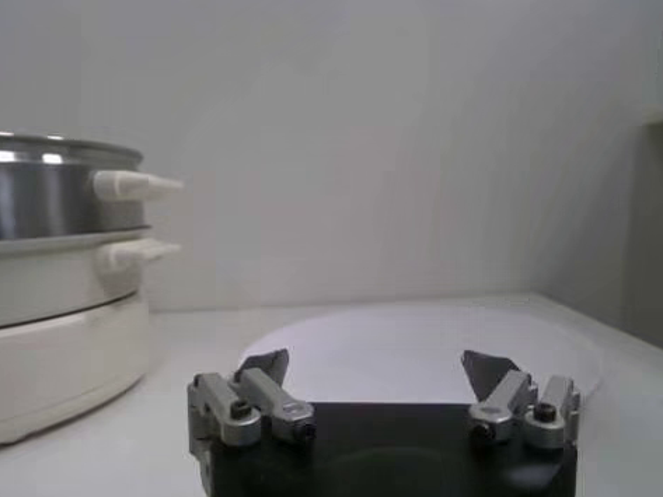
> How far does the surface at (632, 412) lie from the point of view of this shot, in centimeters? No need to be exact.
Approx. 33 cm.
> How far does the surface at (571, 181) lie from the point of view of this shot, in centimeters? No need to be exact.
Approx. 74 cm.
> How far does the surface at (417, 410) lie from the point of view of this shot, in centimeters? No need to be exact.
Approx. 16 cm.
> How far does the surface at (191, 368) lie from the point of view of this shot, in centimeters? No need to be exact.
Approx. 48 cm.
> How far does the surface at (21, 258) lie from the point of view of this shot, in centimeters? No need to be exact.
Approx. 34 cm.
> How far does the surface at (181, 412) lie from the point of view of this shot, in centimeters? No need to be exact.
Approx. 38 cm.
